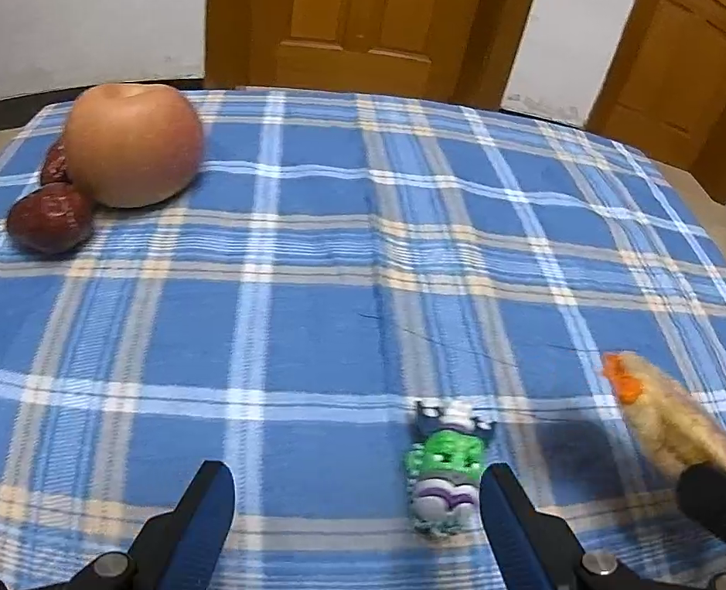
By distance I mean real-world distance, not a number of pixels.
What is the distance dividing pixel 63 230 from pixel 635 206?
0.360 m

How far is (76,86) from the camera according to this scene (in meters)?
1.288

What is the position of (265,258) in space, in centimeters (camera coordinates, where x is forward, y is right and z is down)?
(21.3, -4.4, -1.7)

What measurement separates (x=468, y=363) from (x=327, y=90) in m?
1.667

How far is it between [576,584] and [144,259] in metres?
0.206

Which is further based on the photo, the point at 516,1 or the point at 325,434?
the point at 516,1

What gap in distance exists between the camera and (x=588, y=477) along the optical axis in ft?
0.519

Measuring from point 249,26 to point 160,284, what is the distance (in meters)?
1.600

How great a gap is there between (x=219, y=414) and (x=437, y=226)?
0.149 meters

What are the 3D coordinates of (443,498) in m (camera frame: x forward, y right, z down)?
(0.131, 0.024, 0.060)

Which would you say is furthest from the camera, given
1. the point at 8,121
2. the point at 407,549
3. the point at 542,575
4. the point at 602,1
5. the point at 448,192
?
the point at 8,121

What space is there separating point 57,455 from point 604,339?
23.9cm

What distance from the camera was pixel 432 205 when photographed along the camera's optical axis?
25.8 cm

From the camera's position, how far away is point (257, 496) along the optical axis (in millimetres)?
139

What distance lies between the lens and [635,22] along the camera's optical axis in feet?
4.020

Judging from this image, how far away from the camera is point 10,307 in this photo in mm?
173

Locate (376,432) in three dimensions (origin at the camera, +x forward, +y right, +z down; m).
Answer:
(0.161, 0.005, 0.048)

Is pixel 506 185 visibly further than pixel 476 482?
Yes

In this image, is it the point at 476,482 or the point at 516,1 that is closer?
the point at 476,482

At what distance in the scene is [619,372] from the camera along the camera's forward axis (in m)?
0.128

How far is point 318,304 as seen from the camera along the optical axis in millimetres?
198

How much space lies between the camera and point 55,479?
0.422 feet

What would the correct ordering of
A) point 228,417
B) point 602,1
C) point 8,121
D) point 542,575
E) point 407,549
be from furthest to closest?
point 8,121, point 602,1, point 228,417, point 407,549, point 542,575
